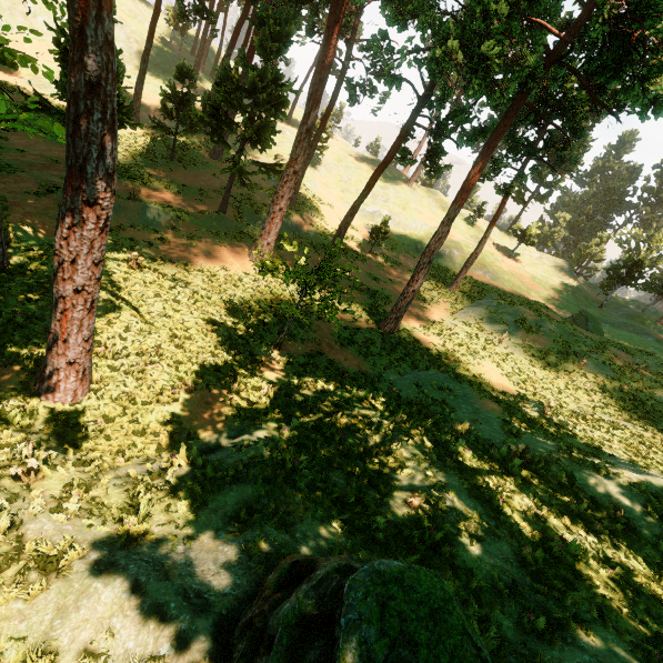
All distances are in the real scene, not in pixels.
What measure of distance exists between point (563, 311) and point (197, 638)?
4284 centimetres

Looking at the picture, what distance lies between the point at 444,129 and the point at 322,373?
14733 mm

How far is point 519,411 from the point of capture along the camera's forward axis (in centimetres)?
1526

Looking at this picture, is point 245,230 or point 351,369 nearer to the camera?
point 351,369

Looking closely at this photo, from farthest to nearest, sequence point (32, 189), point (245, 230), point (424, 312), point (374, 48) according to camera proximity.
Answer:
point (424, 312)
point (245, 230)
point (32, 189)
point (374, 48)

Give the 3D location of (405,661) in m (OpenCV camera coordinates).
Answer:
(0.75, 3.32, 3.56)

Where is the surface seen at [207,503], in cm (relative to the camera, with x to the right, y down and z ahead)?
(-260, 359, 734)

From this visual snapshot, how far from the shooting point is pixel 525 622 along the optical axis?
20.2 ft

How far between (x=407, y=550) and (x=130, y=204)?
20.2m

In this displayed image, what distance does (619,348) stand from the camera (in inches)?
1082

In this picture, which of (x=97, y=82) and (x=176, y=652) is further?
(x=97, y=82)

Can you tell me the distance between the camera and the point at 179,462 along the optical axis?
8.22 metres

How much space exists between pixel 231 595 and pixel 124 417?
668 cm

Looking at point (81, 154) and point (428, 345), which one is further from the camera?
point (428, 345)

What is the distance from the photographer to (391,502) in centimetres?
882

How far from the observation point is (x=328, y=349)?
1724cm

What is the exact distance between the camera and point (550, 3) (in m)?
14.2

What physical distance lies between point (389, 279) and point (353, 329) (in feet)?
36.5

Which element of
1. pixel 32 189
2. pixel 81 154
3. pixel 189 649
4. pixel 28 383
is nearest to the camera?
pixel 189 649

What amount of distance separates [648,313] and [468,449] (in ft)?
180

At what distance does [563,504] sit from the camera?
31.4 feet

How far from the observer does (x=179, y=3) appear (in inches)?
1018

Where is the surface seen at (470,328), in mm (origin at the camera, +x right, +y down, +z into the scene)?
(9625, -219, 24835)
